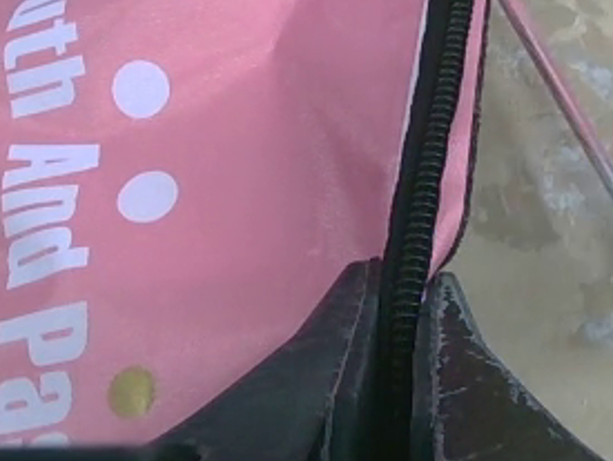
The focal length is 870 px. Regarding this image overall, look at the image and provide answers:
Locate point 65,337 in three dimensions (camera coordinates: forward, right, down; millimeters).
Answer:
(180, -45, 20)

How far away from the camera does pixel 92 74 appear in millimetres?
182

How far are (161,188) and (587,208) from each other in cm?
19.4

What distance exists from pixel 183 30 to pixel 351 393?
10.5 centimetres

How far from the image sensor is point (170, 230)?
17.0 centimetres

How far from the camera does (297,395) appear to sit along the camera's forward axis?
89 millimetres

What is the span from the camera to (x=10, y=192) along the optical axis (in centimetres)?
19.0

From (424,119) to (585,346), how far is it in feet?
0.64

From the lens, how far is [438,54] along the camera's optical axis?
0.14 meters

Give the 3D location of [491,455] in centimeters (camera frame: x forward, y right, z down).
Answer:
(7.4, 1.6, 1.9)

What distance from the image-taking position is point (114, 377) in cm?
17.3

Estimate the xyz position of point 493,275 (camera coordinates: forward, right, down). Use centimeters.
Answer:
(29.6, 6.5, 1.5)

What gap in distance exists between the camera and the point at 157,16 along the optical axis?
0.18 metres

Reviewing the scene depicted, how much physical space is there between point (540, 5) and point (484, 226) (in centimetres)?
9.9

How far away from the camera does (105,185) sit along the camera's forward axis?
17.8cm

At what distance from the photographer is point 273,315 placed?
0.523ft
